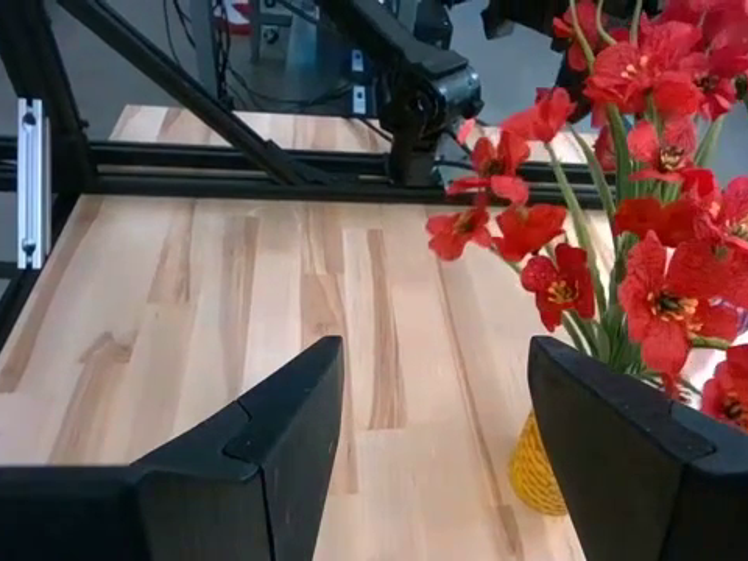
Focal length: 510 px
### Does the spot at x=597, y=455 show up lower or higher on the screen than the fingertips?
Lower.

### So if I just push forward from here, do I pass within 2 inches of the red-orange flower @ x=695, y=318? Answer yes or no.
No.

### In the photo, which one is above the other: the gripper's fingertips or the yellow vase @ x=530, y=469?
The gripper's fingertips.

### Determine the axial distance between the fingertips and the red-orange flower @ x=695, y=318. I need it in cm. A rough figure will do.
6 centimetres.

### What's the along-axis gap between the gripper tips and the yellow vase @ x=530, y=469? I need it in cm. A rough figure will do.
18 centimetres.

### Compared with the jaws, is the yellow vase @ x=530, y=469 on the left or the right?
Right.

